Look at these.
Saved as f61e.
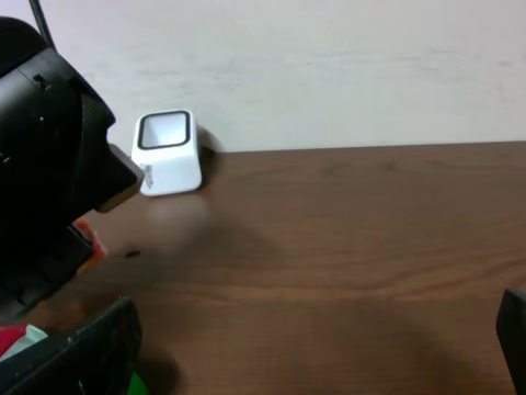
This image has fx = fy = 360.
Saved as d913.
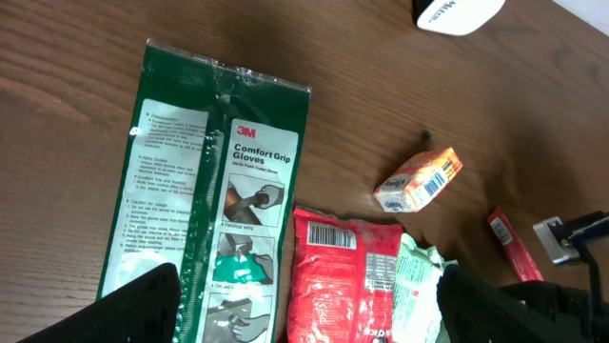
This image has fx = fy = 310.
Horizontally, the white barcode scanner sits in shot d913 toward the right.
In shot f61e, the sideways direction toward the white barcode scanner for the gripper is left.
